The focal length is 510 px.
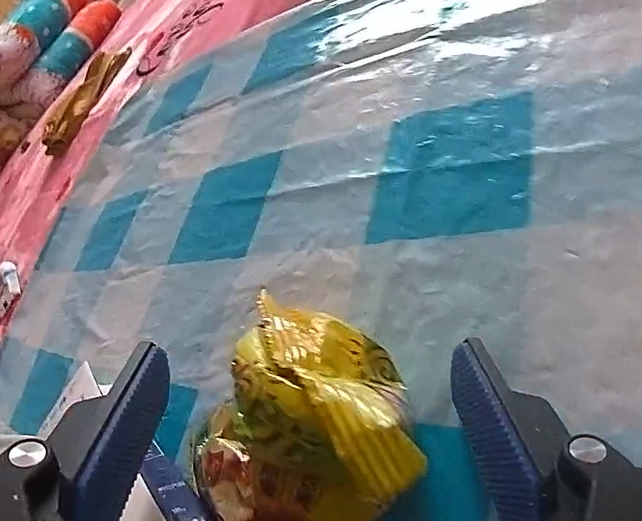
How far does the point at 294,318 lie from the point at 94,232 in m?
0.24

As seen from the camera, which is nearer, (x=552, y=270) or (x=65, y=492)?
(x=65, y=492)

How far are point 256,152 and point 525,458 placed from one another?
199 mm

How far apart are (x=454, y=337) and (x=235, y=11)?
709 millimetres

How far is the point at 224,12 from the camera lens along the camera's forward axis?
731 millimetres

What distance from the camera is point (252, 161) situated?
0.24m

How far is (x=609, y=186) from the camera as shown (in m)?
0.12

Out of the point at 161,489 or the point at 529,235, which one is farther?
the point at 529,235

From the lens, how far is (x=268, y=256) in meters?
0.20

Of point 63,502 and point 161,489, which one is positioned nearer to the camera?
point 63,502

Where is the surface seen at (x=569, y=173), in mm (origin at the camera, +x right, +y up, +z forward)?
(71, 24, 134)

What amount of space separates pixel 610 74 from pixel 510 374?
0.10 m

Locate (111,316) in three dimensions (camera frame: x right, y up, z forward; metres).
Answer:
(-0.108, -0.030, 0.250)

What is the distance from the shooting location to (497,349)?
124 millimetres

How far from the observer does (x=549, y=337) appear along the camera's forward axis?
11.6 centimetres

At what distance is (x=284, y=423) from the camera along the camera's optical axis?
100 millimetres

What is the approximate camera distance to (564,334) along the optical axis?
114 mm

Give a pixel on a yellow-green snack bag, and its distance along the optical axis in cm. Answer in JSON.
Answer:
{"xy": [312, 468], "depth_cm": 10.7}
